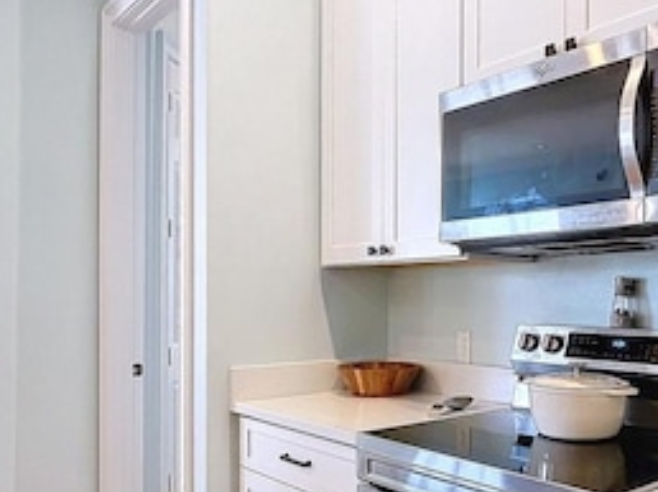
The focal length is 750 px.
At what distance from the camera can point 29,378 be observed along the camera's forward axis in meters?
3.39

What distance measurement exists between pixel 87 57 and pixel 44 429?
1600mm

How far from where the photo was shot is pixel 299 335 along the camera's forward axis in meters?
2.68

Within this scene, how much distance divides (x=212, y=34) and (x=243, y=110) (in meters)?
0.25

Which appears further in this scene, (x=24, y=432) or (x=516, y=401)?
(x=24, y=432)

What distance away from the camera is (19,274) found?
3.41 m

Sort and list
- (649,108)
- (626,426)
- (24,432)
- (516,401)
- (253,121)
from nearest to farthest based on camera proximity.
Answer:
(649,108), (626,426), (516,401), (253,121), (24,432)

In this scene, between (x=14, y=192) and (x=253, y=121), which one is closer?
(x=253, y=121)

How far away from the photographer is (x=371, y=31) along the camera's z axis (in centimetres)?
252

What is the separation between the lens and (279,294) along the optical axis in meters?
2.64

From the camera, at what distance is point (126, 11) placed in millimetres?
3344

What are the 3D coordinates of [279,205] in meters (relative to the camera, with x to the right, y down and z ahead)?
(-0.15, -0.13, 2.66)

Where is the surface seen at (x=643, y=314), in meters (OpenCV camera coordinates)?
(0.84, 0.18, 1.86)

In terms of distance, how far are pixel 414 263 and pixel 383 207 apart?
0.79ft

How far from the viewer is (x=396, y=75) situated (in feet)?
7.86

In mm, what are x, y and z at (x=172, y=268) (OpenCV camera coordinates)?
(-680, 115, 3685)

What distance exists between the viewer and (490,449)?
5.25 feet

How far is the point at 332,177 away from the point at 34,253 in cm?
145

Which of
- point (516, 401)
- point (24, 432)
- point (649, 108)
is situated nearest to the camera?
point (649, 108)

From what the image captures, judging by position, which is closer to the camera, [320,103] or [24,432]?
[320,103]

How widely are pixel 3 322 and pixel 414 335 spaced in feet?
5.67

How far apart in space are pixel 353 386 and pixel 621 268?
1022 millimetres

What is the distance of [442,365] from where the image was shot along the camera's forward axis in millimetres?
2570
